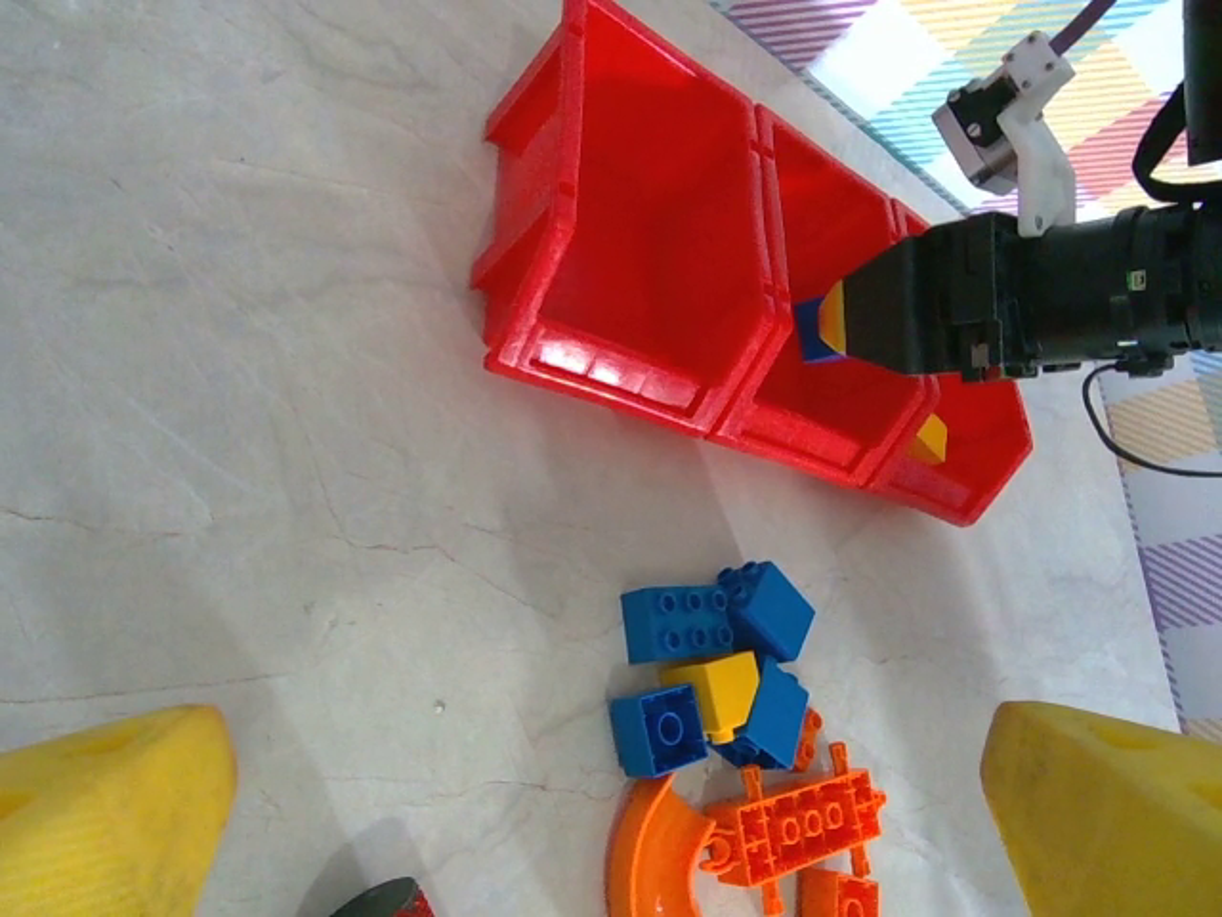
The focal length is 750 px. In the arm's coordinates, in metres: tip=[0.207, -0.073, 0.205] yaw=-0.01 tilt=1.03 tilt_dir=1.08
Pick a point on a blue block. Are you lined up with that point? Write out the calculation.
Blue block: pixel (659, 730)
Where the gripper would land if it went straight down: (233, 773)
Error right in the image ≈ 0.156 m
Error up in the image ≈ 0.017 m
Image right, in the arm's axes = (cos(yaw), sin(yaw)) = (cos(-0.01), sin(-0.01)) = (1.000, -0.010)
Image up, in the arm's axes = (-sin(yaw), cos(yaw)) = (0.010, 1.000)
Move = error right × image right + error up × image up = 0.156 × (1.000, -0.010) + 0.017 × (0.010, 1.000) = (0.156, 0.015) m
Goal = tip + move = (0.207, -0.073) + (0.156, 0.015) = (0.363, -0.058) m
Distance to move = √(0.156² + 0.015²) = 0.157 m
Lined up (within 0.02 m)? 0.157 ≥ 0.02, so no
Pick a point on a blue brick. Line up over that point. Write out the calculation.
Blue brick: pixel (673, 621)
Where the gripper would land if it went straight down: (233, 773)
Error right in the image ≈ 0.168 m
Error up in the image ≈ 0.064 m
Image right, in the arm's axes = (cos(yaw), sin(yaw)) = (cos(-0.01), sin(-0.01)) = (1.000, -0.010)
Image up, in the arm's axes = (-sin(yaw), cos(yaw)) = (0.010, 1.000)
Move = error right × image right + error up × image up = 0.168 × (1.000, -0.010) + 0.064 × (0.010, 1.000) = (0.169, 0.062) m
Goal = tip + move = (0.207, -0.073) + (0.169, 0.062) = (0.376, -0.011) m
Distance to move = √(0.169² + 0.062²) = 0.180 m
Lined up to begin with (within 0.02 m)? 0.180 ≥ 0.02, so no
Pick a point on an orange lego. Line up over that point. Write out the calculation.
Orange lego: pixel (659, 839)
Where the gripper would land if it went straight down: (233, 773)
Error right in the image ≈ 0.161 m
Error up in the image ≈ -0.024 m
Image right, in the arm's axes = (cos(yaw), sin(yaw)) = (cos(-0.01), sin(-0.01)) = (1.000, -0.010)
Image up, in the arm's axes = (-sin(yaw), cos(yaw)) = (0.010, 1.000)
Move = error right × image right + error up × image up = 0.161 × (1.000, -0.010) + (-0.024) × (0.010, 1.000) = (0.161, -0.026) m
Goal = tip + move = (0.207, -0.073) + (0.161, -0.026) = (0.368, -0.099) m
Distance to move = √(0.161² + (-0.026)²) = 0.163 m
Lined up to begin with (within 0.02 m)? 0.163 ≥ 0.02, so no
